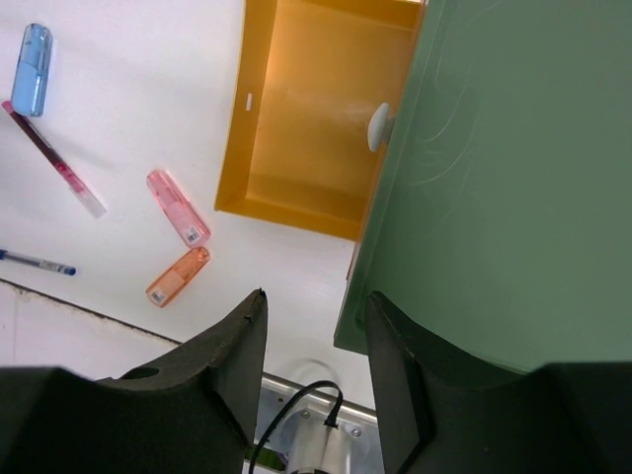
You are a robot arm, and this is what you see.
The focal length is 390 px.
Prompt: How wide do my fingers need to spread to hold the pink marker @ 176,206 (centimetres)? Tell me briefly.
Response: I'd estimate 2.5 cm.

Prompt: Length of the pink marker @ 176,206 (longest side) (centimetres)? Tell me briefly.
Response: Roughly 8.7 cm.

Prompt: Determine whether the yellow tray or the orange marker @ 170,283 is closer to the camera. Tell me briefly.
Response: The yellow tray is closest.

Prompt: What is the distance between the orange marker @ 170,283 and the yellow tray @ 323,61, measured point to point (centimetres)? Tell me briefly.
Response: About 26.6 cm.

